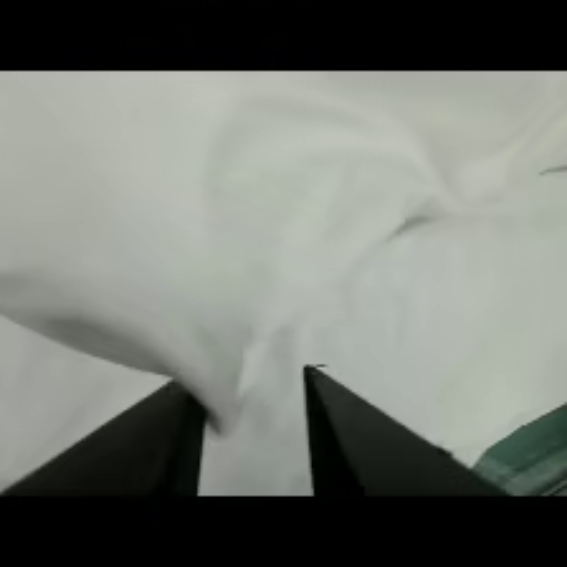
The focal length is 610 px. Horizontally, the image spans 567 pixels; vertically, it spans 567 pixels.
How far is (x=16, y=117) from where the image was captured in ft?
0.58

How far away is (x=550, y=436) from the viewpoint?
53.0cm

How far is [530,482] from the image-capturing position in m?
0.55

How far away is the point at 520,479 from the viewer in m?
0.54

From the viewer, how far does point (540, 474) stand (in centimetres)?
56.0

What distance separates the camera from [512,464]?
1.665ft

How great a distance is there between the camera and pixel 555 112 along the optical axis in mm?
320

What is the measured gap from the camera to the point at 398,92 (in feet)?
0.85

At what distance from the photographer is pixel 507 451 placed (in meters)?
0.49
